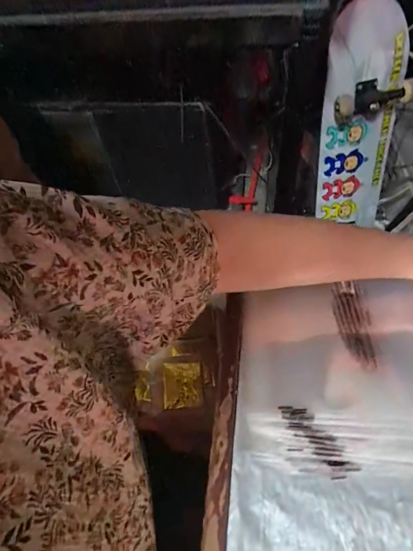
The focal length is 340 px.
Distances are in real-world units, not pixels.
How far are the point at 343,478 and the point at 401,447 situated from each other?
6.5 cm

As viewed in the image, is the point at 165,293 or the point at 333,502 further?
the point at 333,502

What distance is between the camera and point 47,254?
0.199 m

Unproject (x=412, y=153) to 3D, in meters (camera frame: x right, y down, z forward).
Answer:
(0.803, -0.474, 1.334)

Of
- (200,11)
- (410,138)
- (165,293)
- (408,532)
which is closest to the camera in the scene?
(165,293)

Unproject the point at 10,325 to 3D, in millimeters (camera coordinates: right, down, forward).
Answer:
(-101, 26, 176)

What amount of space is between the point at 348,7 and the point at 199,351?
3.156 ft

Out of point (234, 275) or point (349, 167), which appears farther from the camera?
point (349, 167)

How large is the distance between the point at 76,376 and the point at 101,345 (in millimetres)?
96

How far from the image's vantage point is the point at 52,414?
213mm

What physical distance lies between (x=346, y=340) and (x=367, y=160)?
2.501ft

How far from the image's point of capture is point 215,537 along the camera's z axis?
1.032 ft

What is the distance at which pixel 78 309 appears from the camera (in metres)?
0.231

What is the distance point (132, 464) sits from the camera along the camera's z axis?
0.277m

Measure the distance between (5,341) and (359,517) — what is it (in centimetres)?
34.6

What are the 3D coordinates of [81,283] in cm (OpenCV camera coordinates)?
(-7.9, 0.5, 21.8)

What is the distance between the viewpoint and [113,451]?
0.851ft

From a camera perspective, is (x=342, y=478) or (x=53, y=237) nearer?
(x=53, y=237)

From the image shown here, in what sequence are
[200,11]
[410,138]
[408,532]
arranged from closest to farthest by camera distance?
[408,532] < [200,11] < [410,138]

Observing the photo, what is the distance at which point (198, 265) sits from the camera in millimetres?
292

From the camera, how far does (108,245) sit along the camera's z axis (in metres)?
0.230

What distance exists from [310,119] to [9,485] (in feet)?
3.713

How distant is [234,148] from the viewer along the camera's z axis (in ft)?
3.739
